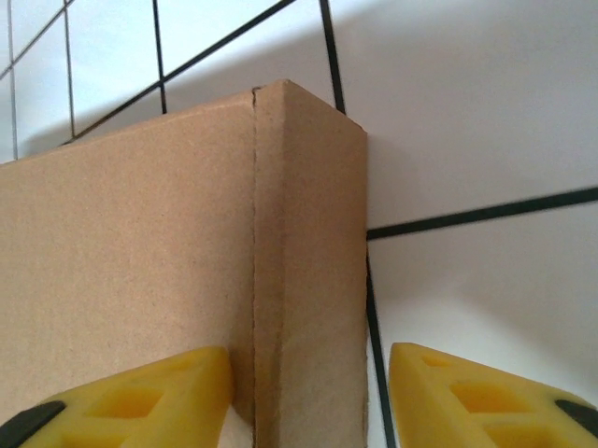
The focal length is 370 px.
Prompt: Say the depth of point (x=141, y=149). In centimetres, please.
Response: 11.3 cm

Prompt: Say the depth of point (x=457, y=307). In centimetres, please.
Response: 10.9 cm

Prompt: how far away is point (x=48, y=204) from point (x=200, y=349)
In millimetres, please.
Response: 101 mm

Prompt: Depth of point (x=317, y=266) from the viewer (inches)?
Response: 3.9 in

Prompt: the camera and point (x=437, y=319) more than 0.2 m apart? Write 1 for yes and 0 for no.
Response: 0

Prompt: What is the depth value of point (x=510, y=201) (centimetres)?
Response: 10.2 cm

